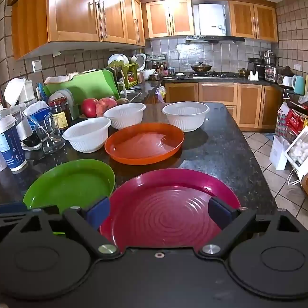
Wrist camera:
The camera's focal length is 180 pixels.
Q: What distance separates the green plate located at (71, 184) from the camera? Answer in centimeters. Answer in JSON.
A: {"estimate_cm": 31.2}
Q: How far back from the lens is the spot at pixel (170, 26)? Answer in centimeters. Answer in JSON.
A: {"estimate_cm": 229.3}
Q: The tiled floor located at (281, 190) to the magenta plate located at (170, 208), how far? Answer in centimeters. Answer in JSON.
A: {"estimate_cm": 185.3}
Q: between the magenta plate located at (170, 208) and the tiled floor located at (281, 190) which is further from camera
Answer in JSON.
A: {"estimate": "tiled floor"}
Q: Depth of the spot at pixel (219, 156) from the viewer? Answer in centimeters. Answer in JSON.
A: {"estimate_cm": 36.5}
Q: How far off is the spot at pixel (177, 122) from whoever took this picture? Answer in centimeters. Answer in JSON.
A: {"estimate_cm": 45.6}
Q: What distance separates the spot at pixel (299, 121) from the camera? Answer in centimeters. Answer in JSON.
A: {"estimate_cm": 149.8}
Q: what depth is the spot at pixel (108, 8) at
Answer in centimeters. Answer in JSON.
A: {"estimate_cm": 118.6}
